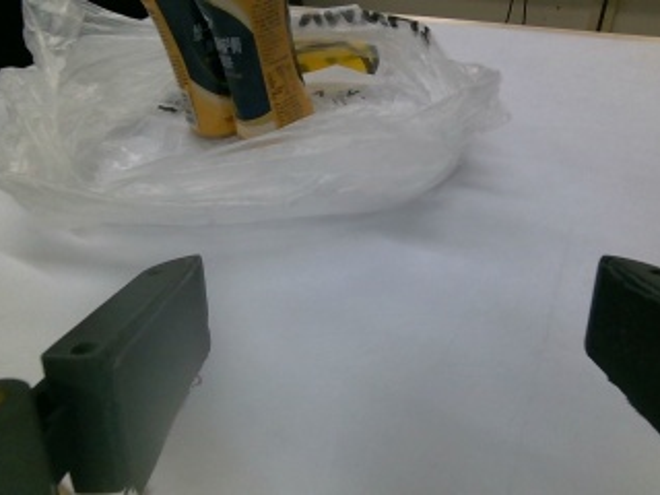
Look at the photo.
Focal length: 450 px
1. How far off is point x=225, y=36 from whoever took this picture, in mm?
Close to 272 millimetres.
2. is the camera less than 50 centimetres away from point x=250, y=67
Yes
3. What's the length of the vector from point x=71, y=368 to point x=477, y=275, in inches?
approx 7.8 inches
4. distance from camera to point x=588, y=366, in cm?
Looks like 18.1 centimetres.
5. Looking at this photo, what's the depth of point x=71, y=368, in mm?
Depth: 64 millimetres.
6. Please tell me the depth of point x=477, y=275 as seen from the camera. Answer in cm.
Estimated at 22.6 centimetres.
